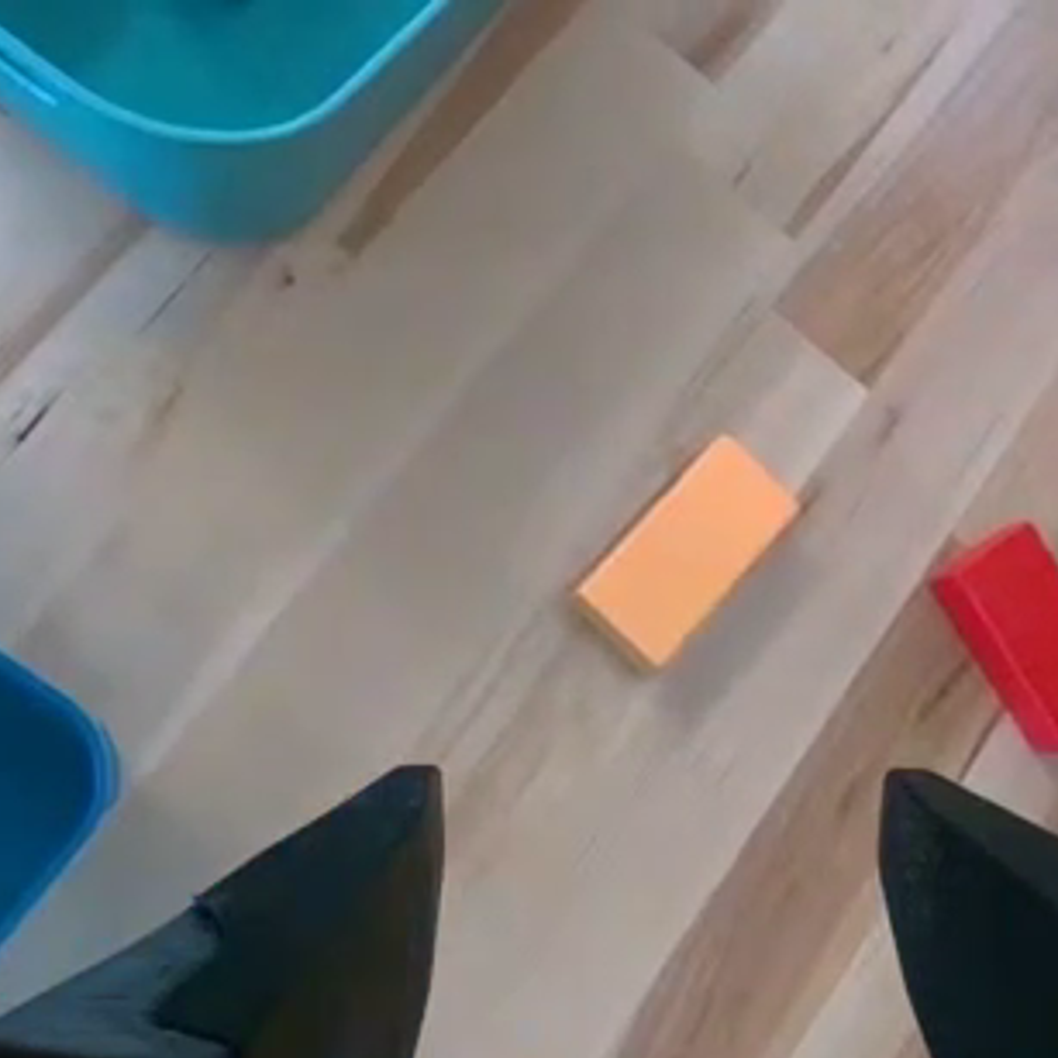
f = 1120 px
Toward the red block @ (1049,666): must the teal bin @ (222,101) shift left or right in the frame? right
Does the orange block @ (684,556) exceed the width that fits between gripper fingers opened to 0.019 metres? yes
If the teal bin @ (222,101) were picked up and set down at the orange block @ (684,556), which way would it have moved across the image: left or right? right
